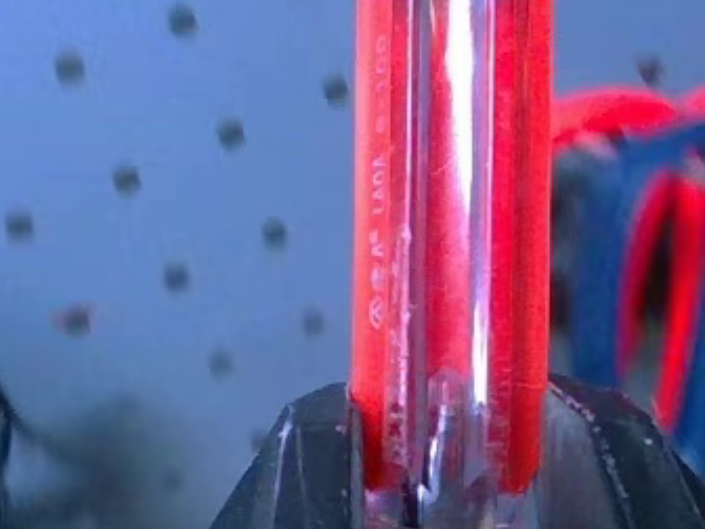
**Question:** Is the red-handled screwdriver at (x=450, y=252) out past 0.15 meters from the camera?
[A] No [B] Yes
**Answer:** [A] No

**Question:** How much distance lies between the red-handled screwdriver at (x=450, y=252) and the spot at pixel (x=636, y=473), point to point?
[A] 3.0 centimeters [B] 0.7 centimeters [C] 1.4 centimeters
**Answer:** [A] 3.0 centimeters

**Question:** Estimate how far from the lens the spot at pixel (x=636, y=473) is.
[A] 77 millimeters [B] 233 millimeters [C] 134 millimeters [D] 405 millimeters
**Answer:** [A] 77 millimeters

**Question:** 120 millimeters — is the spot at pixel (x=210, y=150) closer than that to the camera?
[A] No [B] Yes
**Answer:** [A] No

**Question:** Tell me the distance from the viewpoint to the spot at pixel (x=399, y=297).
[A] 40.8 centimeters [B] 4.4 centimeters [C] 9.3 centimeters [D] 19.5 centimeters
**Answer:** [C] 9.3 centimeters

